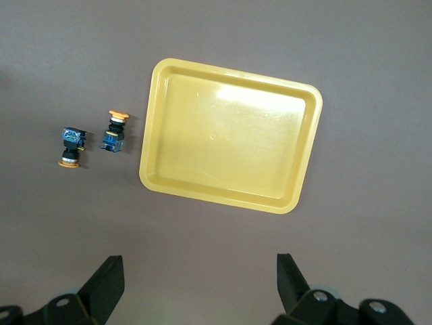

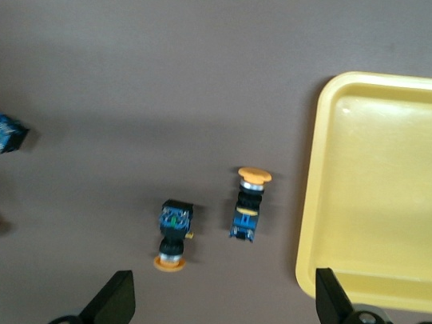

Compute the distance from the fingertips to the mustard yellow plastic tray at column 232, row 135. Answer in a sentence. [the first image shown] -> The mustard yellow plastic tray at column 232, row 135 is 15.7 in away.
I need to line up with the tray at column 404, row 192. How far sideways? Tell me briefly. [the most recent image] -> Roughly 8.0 in right for the tray at column 404, row 192.
